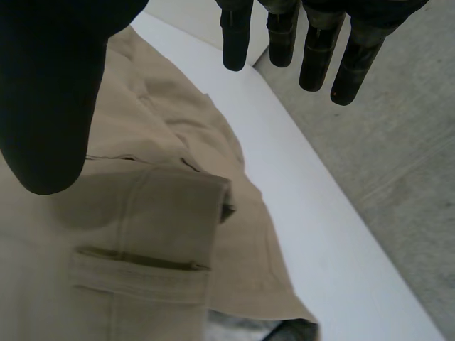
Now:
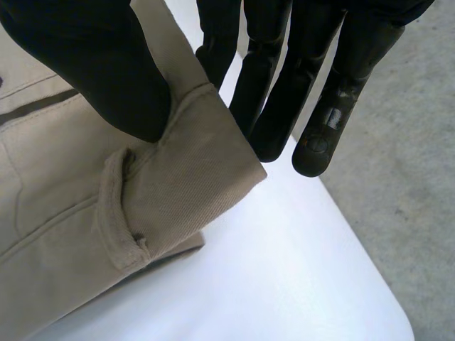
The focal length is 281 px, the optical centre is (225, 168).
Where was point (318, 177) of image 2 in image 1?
[438, 329]
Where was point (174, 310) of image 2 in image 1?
out of view
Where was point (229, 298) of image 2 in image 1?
out of view
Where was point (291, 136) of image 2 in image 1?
[394, 267]
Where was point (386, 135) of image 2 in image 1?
out of view
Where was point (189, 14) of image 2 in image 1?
[281, 133]
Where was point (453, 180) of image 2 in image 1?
out of view
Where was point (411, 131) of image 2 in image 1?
out of view
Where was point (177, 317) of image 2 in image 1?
out of view
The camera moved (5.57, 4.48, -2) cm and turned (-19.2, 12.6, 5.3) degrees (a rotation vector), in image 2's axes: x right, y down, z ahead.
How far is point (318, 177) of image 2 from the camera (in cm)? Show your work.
Match in image 1: (438, 329)
Lens distortion: small
With the camera's turn undone = (438, 329) rotated by (19.2, -12.6, -5.3) degrees = (345, 196)
Parallax in x = 345 - 318 = 27 px
Pixels from centre = 345 - 225 = 120 px
Depth = (focal length * move right - pixels from centre * move ahead) / parallax = (281 * 5.57 - 120 * (-2)) / 27 = (1565.17 - (-240)) / 27 = 1805.17 / 27 = 66.9 cm
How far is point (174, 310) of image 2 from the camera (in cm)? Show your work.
Match in image 1: out of view, so can't triangulate
Estimated depth ≈ 26.4 cm
